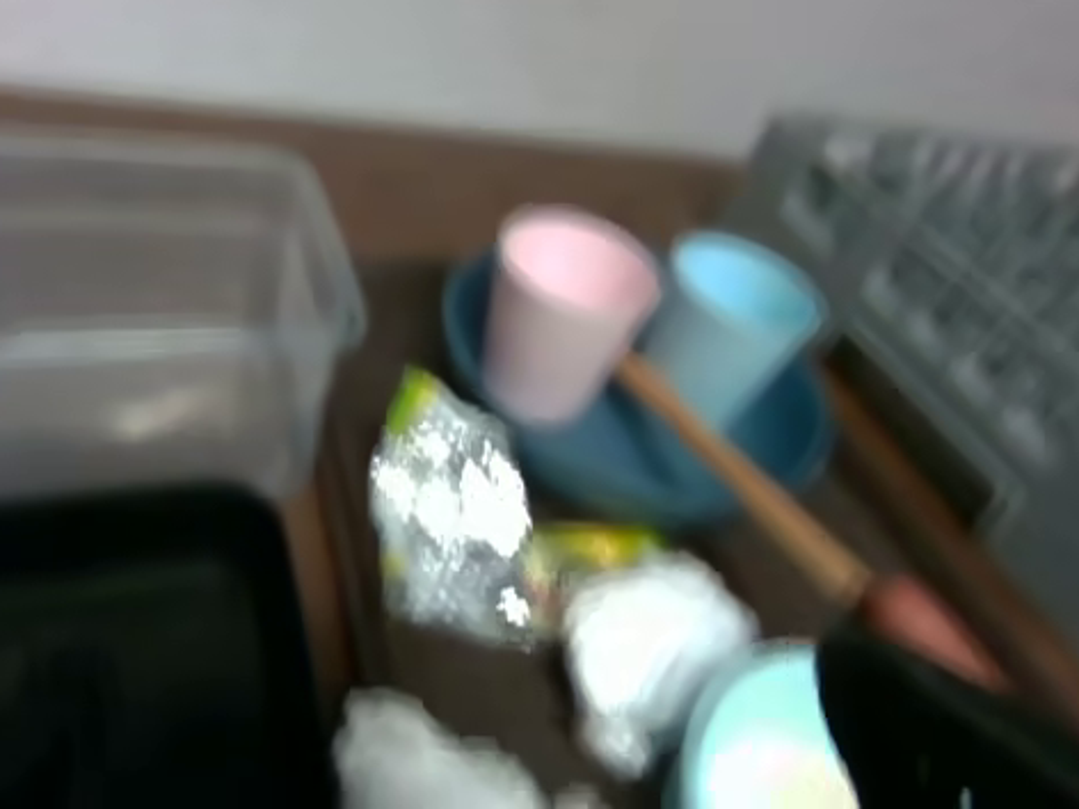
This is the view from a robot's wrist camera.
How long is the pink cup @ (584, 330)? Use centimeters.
Around 10.5 cm, longest side.

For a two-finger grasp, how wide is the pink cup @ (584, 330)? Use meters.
0.068 m, roughly.

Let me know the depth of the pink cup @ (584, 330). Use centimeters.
Its depth is about 32.4 cm.

